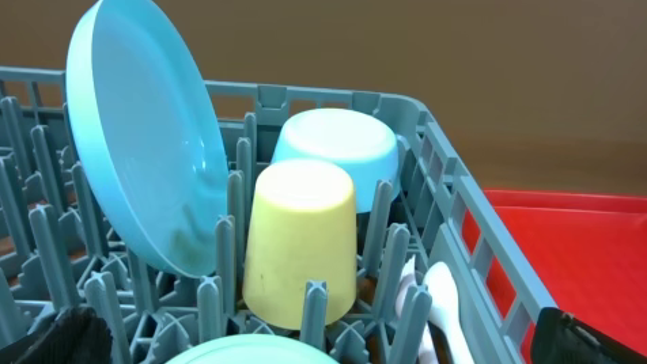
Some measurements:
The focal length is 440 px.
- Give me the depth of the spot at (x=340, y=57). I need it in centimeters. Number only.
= 56.8
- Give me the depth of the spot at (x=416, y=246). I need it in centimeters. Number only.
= 36.9
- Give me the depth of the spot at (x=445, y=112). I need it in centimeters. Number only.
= 61.6
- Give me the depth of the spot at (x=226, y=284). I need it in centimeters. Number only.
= 26.2
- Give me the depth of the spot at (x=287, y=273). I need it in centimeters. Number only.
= 24.6
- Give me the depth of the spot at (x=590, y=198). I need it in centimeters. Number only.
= 46.8
